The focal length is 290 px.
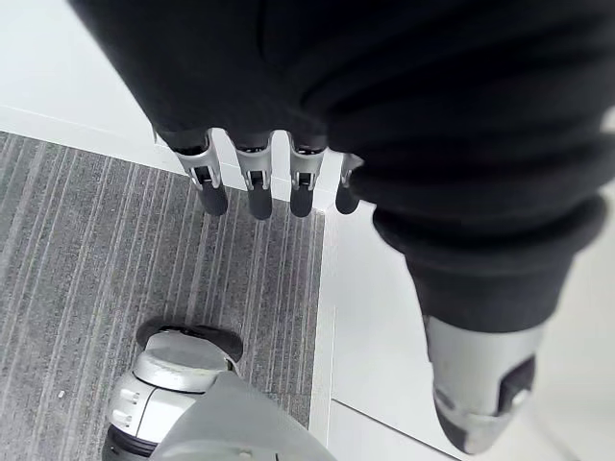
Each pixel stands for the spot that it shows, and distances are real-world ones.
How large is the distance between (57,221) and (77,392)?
28.0cm

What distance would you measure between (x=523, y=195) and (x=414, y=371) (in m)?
0.41

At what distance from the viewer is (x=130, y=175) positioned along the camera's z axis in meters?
0.54

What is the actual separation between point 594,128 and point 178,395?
268 millimetres

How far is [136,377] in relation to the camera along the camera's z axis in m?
0.23

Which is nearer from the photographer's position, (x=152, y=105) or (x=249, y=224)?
(x=152, y=105)

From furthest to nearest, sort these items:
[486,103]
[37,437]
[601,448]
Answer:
[37,437]
[601,448]
[486,103]

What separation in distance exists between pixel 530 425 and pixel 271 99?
1.033 ft

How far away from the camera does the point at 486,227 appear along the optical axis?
0.164 ft

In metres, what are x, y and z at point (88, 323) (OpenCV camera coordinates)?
(-0.370, 0.140, 0.474)

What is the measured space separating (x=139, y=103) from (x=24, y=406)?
602 mm

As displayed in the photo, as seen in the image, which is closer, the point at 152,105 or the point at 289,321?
the point at 152,105

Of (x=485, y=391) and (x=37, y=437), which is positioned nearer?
(x=485, y=391)

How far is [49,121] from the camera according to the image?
1.640ft

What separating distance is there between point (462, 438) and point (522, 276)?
0.05 metres

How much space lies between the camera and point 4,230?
464 millimetres

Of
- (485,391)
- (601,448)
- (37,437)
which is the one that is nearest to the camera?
(485,391)

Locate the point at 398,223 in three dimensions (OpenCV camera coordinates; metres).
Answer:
(0.018, -0.003, 0.062)

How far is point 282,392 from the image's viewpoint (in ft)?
1.82

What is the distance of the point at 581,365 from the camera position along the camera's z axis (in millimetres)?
210

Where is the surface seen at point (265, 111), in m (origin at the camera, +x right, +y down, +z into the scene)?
(-0.011, -0.029, 0.067)

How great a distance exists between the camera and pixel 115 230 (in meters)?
0.51

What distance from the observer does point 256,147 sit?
0.15m
